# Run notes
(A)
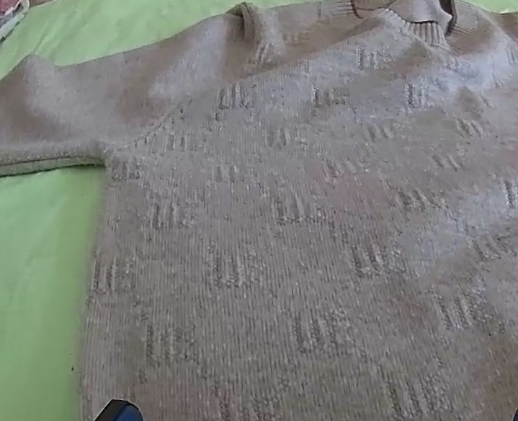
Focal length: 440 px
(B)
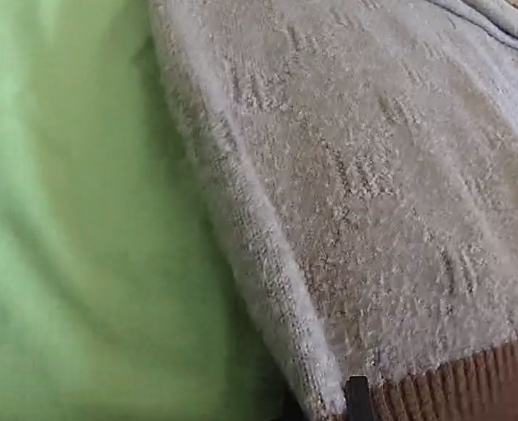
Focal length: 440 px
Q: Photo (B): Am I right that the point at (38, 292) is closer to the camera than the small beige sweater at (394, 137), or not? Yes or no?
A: yes
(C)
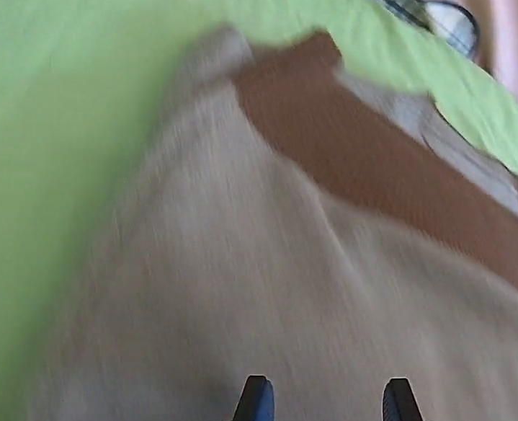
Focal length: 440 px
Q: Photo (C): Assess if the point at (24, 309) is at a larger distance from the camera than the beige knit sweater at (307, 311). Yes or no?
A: no
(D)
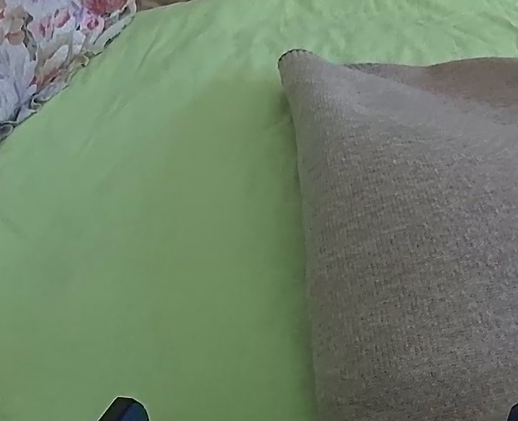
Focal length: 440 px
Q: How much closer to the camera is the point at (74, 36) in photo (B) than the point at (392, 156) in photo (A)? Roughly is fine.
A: 5in
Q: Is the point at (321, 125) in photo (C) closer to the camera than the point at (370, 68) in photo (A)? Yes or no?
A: yes
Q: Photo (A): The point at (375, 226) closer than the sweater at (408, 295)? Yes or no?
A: no
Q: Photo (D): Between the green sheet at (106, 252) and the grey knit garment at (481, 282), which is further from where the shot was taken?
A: the green sheet
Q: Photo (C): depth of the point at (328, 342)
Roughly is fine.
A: 6in
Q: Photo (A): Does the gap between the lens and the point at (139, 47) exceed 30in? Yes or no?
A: no
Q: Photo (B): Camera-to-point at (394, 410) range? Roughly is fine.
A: 4in
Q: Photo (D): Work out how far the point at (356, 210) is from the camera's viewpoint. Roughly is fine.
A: 7in
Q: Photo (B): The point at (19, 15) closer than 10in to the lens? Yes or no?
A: yes
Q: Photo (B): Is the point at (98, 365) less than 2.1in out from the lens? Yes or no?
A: no
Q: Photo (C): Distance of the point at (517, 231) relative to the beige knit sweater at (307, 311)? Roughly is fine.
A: 9in
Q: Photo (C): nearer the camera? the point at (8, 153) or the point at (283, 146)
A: the point at (8, 153)
